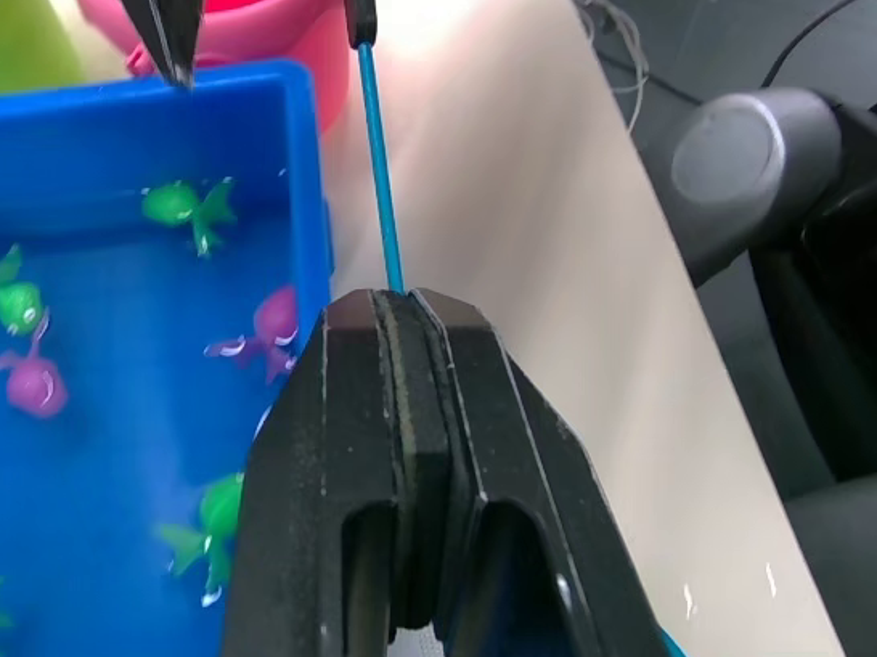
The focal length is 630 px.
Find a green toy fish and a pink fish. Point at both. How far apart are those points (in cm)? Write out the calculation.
Green toy fish: pixel (171, 206), depth ~ 26.0 cm
Pink fish: pixel (36, 387), depth ~ 23.9 cm
Difference in the image plane ~ 8.6 cm
Depth difference = 26.0 - 23.9 = 2.1 cm
Total distance = sqrt(difference in the image plane**2 + depth difference**2) = sqrt(8.6**2 + 2.1**2) = 8.9 cm
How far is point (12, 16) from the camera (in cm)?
27.1
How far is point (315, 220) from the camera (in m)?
0.213
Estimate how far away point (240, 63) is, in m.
0.233
